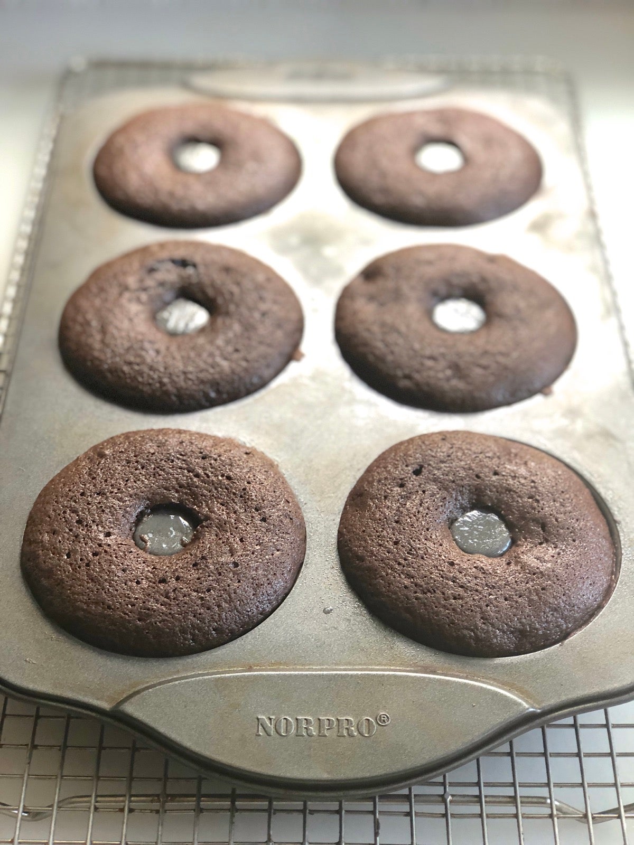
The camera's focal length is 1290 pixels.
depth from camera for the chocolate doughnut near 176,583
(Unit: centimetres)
39.2 centimetres
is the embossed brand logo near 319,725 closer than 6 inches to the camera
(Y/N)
N
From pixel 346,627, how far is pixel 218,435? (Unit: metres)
0.081 metres
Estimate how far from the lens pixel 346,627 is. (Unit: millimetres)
392 millimetres
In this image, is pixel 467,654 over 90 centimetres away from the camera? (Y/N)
N
